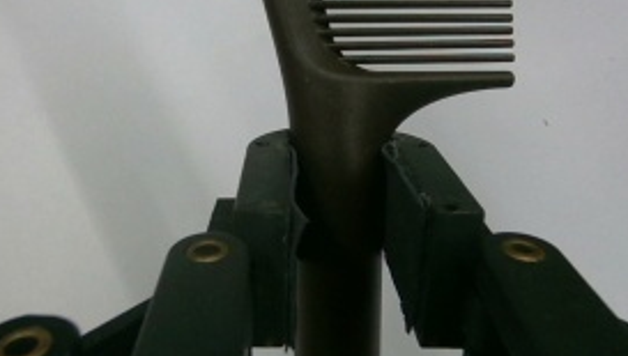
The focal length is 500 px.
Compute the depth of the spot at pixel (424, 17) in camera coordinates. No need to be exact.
8 cm
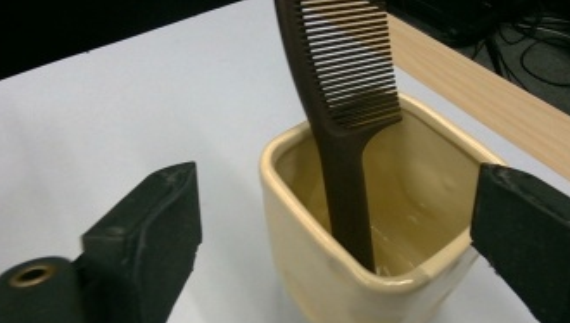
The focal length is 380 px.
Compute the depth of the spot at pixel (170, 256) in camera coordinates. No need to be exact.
8 cm
